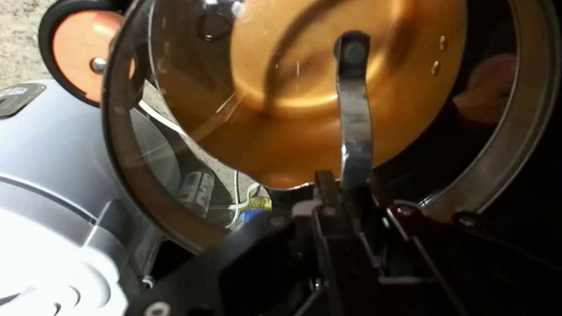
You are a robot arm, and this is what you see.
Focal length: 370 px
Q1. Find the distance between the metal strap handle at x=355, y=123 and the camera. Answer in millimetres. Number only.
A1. 154

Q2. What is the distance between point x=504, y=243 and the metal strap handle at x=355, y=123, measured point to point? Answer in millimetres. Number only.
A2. 69

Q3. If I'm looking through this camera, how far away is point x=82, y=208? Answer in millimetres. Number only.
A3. 335

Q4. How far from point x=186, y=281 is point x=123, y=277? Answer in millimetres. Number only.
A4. 300

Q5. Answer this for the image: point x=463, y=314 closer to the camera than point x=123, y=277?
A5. Yes

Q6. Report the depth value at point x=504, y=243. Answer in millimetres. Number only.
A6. 109

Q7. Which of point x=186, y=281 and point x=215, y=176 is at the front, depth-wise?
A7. point x=186, y=281

